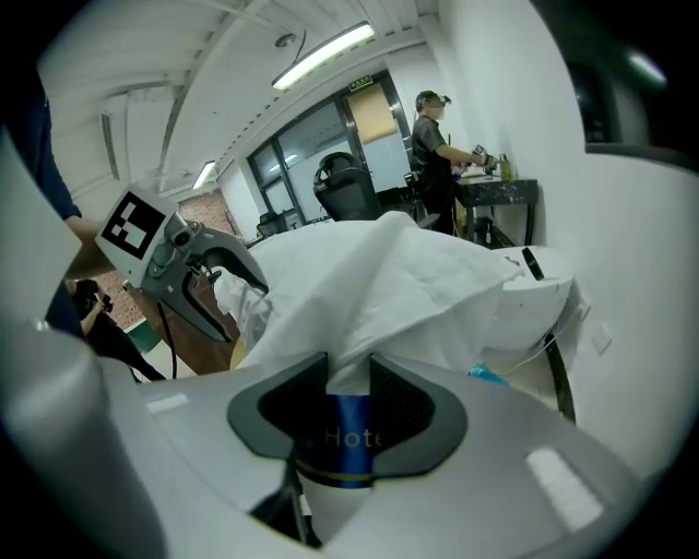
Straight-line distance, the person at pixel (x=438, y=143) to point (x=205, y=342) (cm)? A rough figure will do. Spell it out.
one hundred ninety-five centimetres

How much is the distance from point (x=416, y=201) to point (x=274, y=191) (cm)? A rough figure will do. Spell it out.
three hundred thirty-nine centimetres

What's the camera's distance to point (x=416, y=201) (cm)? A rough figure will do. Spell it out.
one hundred thirty-four centimetres

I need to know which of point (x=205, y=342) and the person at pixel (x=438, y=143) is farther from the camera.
the person at pixel (x=438, y=143)

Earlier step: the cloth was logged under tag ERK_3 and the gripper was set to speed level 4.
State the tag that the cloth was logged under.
The cloth was logged under tag ERK_3.

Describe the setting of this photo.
It is an indoor workspace with white walls, ceiling lights, office chairs and large glass panels.

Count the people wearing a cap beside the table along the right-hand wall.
One person

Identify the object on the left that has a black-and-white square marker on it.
It is a hand-held robotic gripper with dark jaws.

